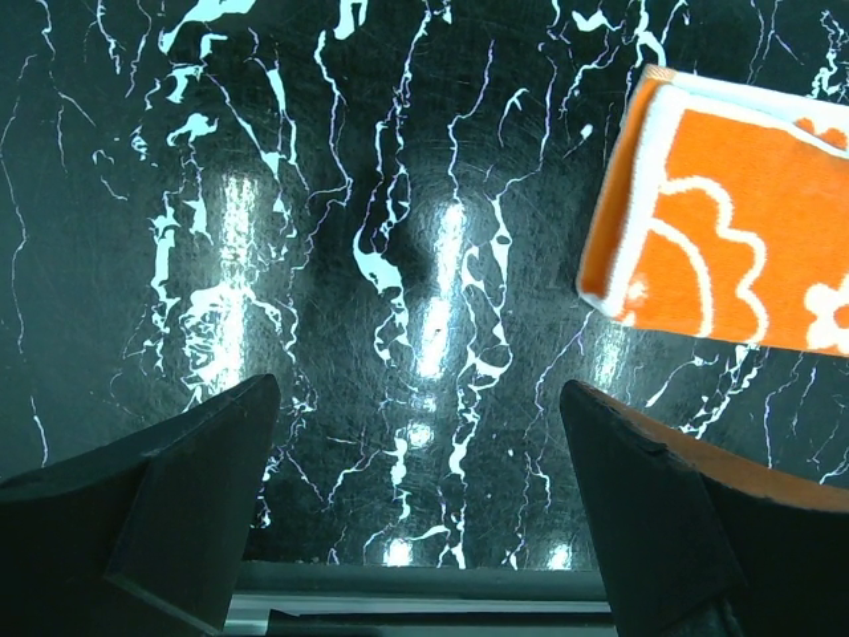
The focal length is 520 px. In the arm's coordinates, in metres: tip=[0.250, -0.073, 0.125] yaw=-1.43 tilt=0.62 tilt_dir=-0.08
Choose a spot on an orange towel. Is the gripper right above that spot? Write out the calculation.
Orange towel: at (718, 239)
Where the gripper would land: (386, 300)
Offset right in the picture ≈ 0.170 m
Offset up in the picture ≈ 0.031 m
Picture right, in the arm's axes = (cos(yaw), sin(yaw)) = (cos(-1.43), sin(-1.43)) = (0.140, -0.990)
Picture up, in the arm's axes = (-sin(yaw), cos(yaw)) = (0.990, 0.140)
Move = offset right · picture right + offset up · picture up = 0.170 · (0.140, -0.990) + 0.031 · (0.990, 0.140) = (0.054, -0.164) m
Goal = tip + move = (0.250, -0.073) + (0.054, -0.164) = (0.304, -0.237) m
Distance to move = √(0.054² + (-0.164)²) = 0.173 m
Lined up (within 0.02 m)? 0.173 ≥ 0.02, so no
